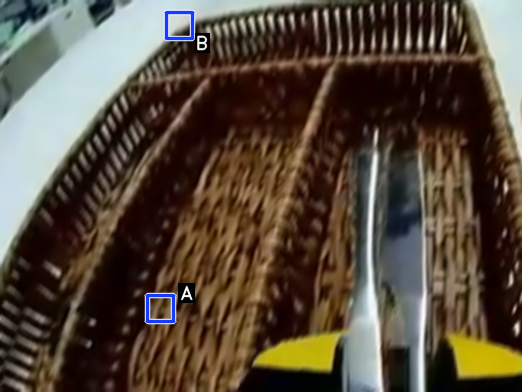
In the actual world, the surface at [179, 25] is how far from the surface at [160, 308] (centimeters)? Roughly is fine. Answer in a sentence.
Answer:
The distance is about 47 centimetres.
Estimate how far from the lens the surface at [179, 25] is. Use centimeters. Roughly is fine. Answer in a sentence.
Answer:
It's roughly 52 centimetres from the lens.
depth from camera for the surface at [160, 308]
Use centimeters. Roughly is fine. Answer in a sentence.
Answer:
That's 17 centimetres.
